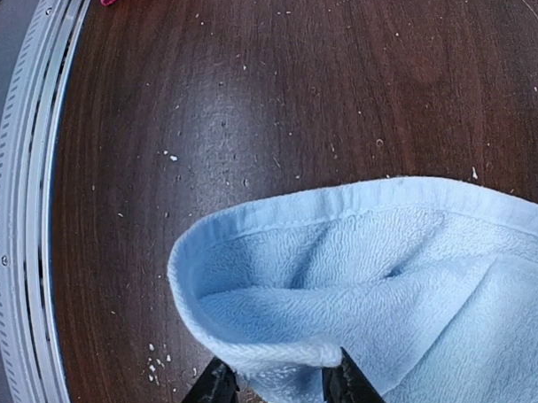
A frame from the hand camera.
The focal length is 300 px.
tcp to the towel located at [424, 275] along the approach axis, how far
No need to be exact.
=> 1 in.
